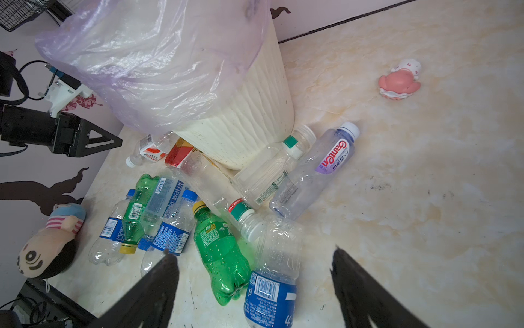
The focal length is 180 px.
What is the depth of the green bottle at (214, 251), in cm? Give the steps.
Real size ≈ 5.9 cm
Opposite edges: (201, 257), (237, 244)
Size in the image = √((237 − 201)² + (257 − 244)²) = 38 px
Distance = focal length × real size ÷ size in the image = 180 × 5.9 ÷ 38 = 27.9 cm
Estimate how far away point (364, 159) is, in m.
0.308
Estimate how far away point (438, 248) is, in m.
0.227
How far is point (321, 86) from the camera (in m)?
0.414
